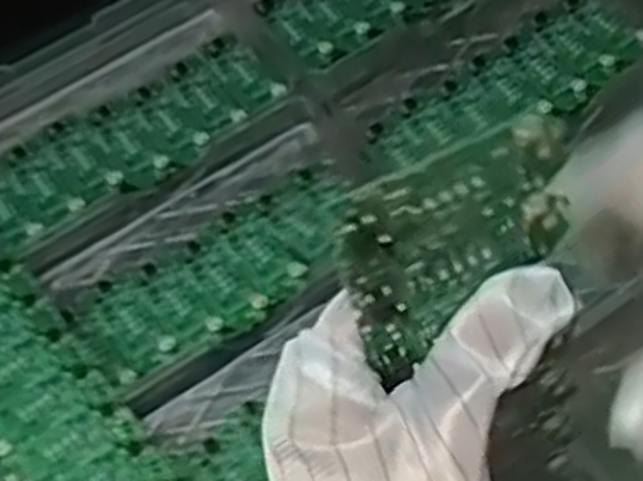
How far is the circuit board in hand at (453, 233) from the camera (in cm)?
24.1
